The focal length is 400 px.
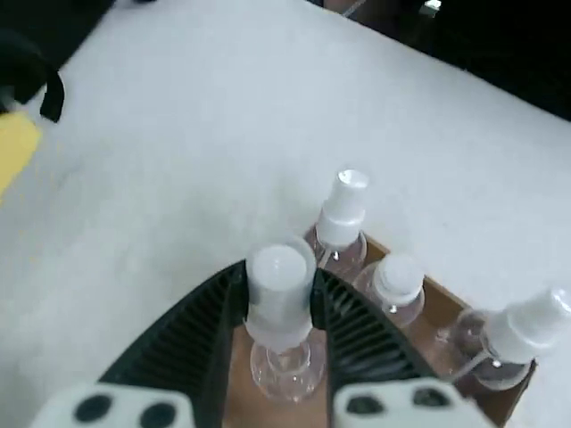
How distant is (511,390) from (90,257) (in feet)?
1.029

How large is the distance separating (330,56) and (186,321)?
402 mm

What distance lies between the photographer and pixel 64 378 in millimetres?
284

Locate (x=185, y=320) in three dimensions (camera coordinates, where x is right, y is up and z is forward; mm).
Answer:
(-27, -27, 101)

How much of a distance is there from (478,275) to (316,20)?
0.338m

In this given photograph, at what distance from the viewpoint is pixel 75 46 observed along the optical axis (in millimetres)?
449

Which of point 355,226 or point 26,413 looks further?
point 26,413

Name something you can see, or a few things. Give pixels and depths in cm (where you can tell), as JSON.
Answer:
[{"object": "cardboard box", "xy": [439, 291], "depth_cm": 25.7}, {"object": "clear bottle", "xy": [283, 366]}]

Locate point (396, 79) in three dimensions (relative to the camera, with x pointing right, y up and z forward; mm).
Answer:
(108, 142, 426)

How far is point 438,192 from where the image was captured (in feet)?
1.177

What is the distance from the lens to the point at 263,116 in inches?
15.85

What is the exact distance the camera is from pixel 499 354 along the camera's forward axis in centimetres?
18.6

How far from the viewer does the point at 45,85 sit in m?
0.422

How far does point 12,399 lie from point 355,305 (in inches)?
11.33

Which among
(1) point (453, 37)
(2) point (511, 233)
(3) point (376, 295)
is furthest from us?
(1) point (453, 37)

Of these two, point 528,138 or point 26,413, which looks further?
point 528,138

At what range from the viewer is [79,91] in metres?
0.420

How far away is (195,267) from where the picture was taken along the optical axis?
32.4cm
